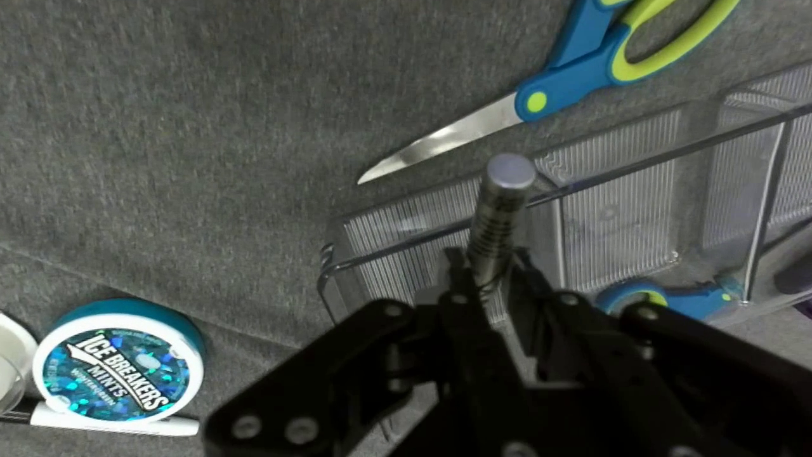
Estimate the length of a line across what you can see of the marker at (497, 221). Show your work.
Actual size ≈ 1.4 cm
Endpoints: (474, 214), (514, 226)
Size in the image = √((514 − 474)² + (226 − 214)²) = 42 px
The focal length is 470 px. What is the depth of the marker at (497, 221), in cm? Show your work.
Depth = focal length × actual size ÷ size in the image = 470 × 1.4 ÷ 42 = 15.7 cm
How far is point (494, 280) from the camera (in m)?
0.168
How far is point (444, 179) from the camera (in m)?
0.244
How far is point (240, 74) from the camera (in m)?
0.197
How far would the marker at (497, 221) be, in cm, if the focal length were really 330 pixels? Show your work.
Depth = focal length × actual size ÷ size in the image = 330 × 1.4 ÷ 42 = 11.0 cm
